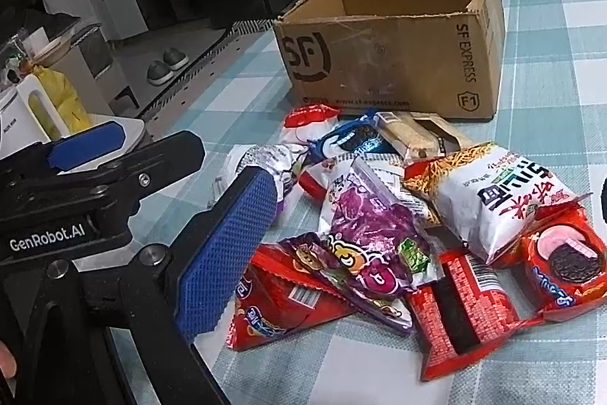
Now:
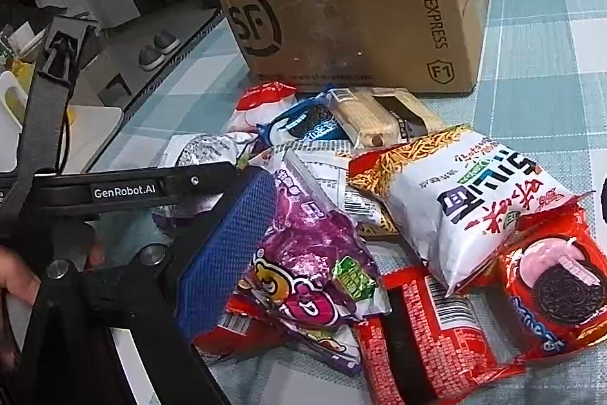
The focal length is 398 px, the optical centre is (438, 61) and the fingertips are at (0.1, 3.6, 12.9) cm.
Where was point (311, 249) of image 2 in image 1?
[381, 232]
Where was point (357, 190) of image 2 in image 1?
[409, 191]
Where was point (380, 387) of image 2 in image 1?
[434, 338]
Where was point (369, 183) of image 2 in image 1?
[420, 185]
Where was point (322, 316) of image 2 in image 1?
[387, 285]
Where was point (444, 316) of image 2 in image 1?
[482, 281]
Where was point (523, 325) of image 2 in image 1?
[541, 287]
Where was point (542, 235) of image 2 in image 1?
[553, 223]
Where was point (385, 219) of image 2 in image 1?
[431, 214]
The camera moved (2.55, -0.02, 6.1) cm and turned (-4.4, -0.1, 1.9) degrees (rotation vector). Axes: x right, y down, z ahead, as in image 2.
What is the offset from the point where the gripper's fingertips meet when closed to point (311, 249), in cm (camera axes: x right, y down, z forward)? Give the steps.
Same point in image 1: (381, 232)
Lens distortion: too large to triangulate
Estimated depth ≈ 14.8 cm
Right of the camera ≈ -5.4 cm
Down from the camera ≈ 8.0 cm
Offset = (right, down, depth) − fingertips = (-5.4, 8.0, 14.8) − (0.1, 3.6, 12.9) = (-5.5, 4.4, 1.9) cm
If I closed now, would that point be between the fingertips? no
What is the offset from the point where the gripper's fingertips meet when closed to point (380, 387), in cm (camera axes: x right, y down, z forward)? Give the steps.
Same point in image 1: (434, 338)
Lens distortion: too large to triangulate
Estimated depth ≈ 11.4 cm
Right of the camera ≈ -2.3 cm
Down from the camera ≈ 12.7 cm
Offset = (right, down, depth) − fingertips = (-2.3, 12.7, 11.4) − (0.1, 3.6, 12.9) = (-2.4, 9.1, -1.5) cm
If I closed now, would that point be between the fingertips? no
